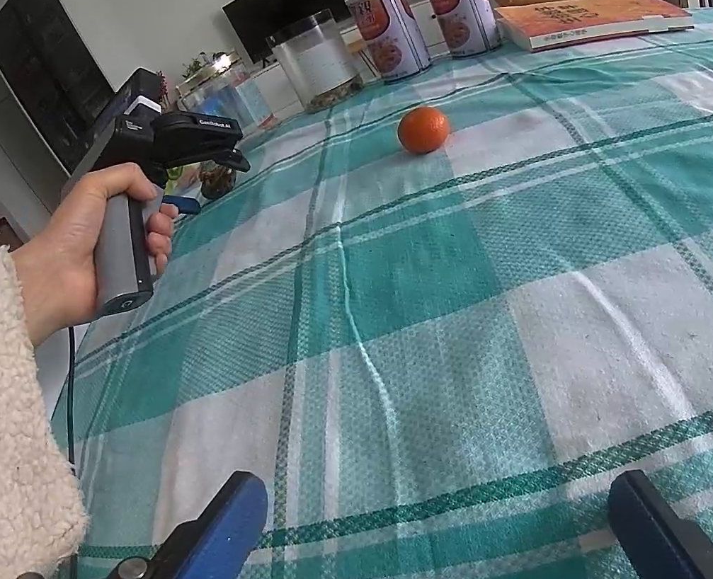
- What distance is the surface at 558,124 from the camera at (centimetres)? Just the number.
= 24.8
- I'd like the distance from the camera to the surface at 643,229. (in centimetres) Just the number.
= 15.7
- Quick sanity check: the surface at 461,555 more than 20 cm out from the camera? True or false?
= false
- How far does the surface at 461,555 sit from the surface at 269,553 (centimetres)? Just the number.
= 7.0
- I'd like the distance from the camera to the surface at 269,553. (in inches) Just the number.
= 5.2
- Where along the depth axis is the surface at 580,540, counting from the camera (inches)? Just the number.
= 3.6
